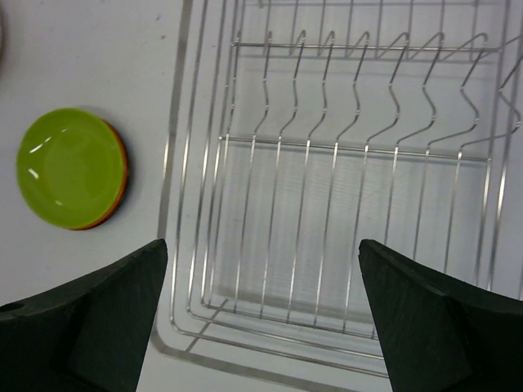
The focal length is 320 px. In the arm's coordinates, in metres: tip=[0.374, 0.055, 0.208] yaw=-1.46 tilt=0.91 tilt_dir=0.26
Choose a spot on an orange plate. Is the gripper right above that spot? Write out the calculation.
Orange plate: pixel (121, 175)
Going straight down, the gripper lands at: (299, 229)
Error right in the image ≈ -0.214 m
Error up in the image ≈ 0.066 m
Image right, in the arm's axes = (cos(yaw), sin(yaw)) = (cos(-1.46), sin(-1.46)) = (0.111, -0.994)
Image up, in the arm's axes = (-sin(yaw), cos(yaw)) = (0.994, 0.111)
Move = error right × image right + error up × image up = -0.214 × (0.111, -0.994) + 0.066 × (0.994, 0.111) = (0.042, 0.220) m
Goal = tip + move = (0.374, 0.055) + (0.042, 0.220) = (0.416, 0.275) m
Length of the move = √(0.042² + 0.220²) = 0.224 m
Lined up (within 0.02 m)? 0.224 ≥ 0.02, so no
